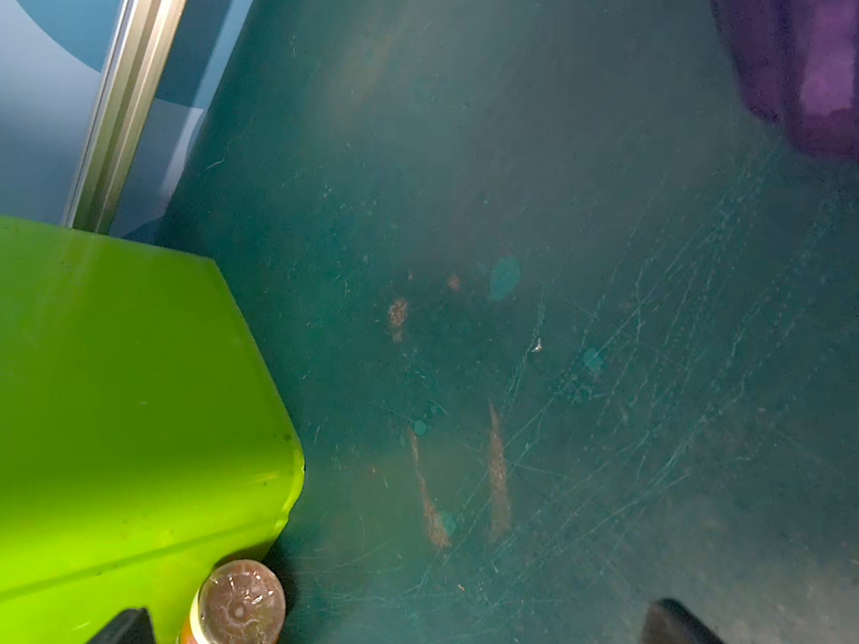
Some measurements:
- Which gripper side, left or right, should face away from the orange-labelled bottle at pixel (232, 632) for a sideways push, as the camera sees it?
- Right
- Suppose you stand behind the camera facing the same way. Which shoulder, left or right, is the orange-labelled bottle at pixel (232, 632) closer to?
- Left
